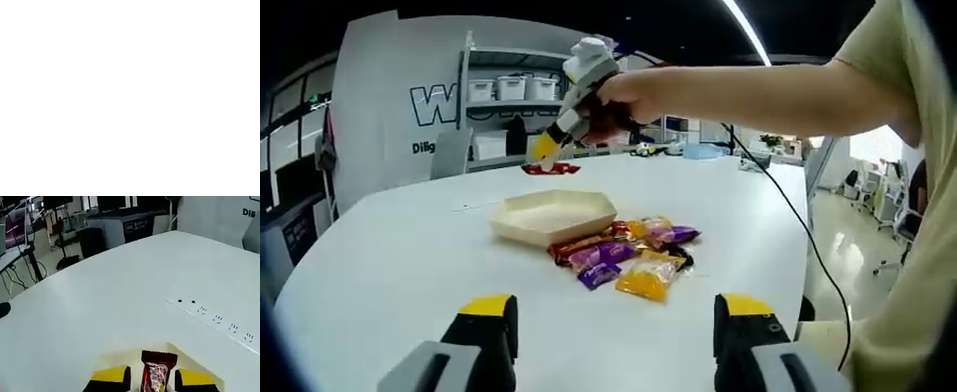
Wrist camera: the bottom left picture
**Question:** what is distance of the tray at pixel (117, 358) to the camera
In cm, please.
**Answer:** 22.3 cm

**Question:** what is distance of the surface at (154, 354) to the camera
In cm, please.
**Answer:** 14.1 cm

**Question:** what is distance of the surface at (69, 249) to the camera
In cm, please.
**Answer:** 330.4 cm

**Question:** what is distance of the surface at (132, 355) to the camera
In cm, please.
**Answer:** 22.7 cm

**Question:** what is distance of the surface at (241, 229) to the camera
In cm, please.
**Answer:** 162.9 cm

